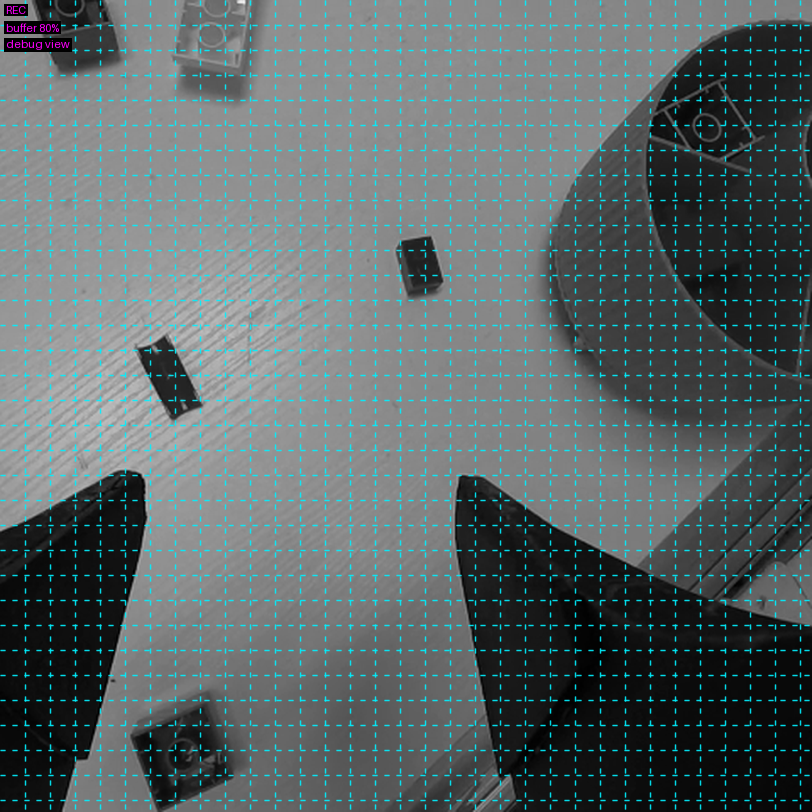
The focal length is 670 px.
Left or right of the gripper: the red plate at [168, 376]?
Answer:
left
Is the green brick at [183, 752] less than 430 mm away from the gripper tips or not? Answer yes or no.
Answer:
yes
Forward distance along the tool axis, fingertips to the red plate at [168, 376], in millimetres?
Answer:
roughly 116 mm
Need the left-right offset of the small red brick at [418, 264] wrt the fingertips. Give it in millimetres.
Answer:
51 mm to the right
